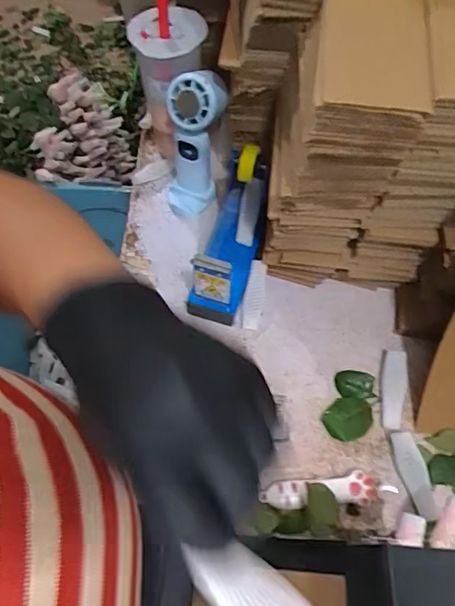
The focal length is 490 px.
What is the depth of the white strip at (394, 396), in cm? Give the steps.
Edges: (395, 350), (392, 432)
True size across the line of sight ≈ 9.3 cm
Apparent size = √((395 − 392)² + (432 − 350)²) = 82 px
Distance from the camera = focal length × true size / apparent size = 490 × 9.3 / 82 = 55.6 cm
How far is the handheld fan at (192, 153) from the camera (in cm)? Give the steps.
Edges: (196, 71), (196, 215)
True size across the line of sight ≈ 18.1 cm
Apparent size = 215 − 71 = 144 px
Distance from the camera = focal length × true size / apparent size = 490 × 18.1 / 144 = 61.6 cm
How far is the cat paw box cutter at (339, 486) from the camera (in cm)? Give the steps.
Edges: (259, 495), (377, 486)
True size across the line of sight ≈ 12.3 cm
Apparent size = √((377 − 259)² + (495 − 486)²) = 118 px
Distance from the camera = focal length × true size / apparent size = 490 × 12.3 / 118 = 51.1 cm
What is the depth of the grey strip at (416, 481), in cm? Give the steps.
Edges: (393, 432), (434, 521)
True size across the line of sight ≈ 10.3 cm
Apparent size = √((434 − 393)² + (521 − 432)²) = 98 px
Distance from the camera = focal length × true size / apparent size = 490 × 10.3 / 98 = 51.5 cm
